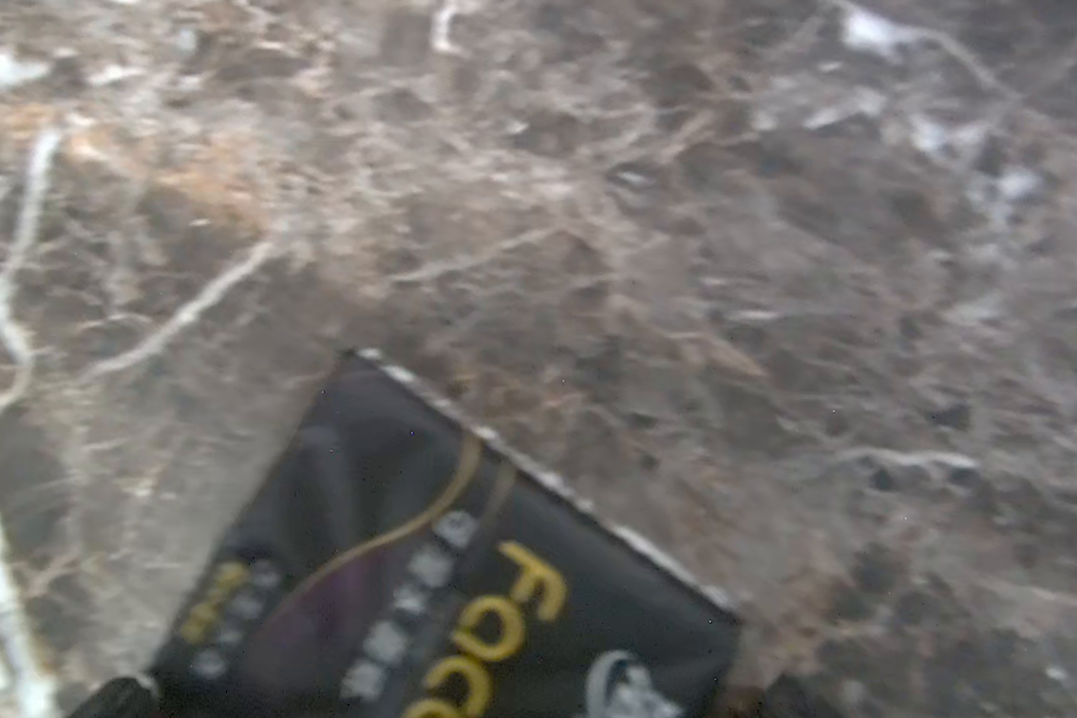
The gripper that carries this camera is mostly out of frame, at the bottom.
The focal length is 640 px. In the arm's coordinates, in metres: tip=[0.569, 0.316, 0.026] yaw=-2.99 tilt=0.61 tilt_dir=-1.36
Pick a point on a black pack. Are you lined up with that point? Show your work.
Black pack: at (450, 651)
Spot straight below the gripper: (448, 703)
Error right in the picture ≈ 0.001 m
Error up in the picture ≈ 0.011 m
Picture right, in the arm's axes = (cos(yaw), sin(yaw)) = (cos(-2.99), sin(-2.99)) = (-0.989, -0.151)
Picture up, in the arm's axes = (-sin(yaw), cos(yaw)) = (0.151, -0.989)
Move = error right × picture right + error up × picture up = 0.001 × (-0.989, -0.151) + 0.011 × (0.151, -0.989) = (0.001, -0.011) m
Goal = tip + move = (0.569, 0.316) + (0.001, -0.011) = (0.570, 0.305) m
Distance to move = √(0.001² + (-0.011)²) = 0.011 m
Lined up (within 0.02 m)? 0.011 < 0.02, so yes
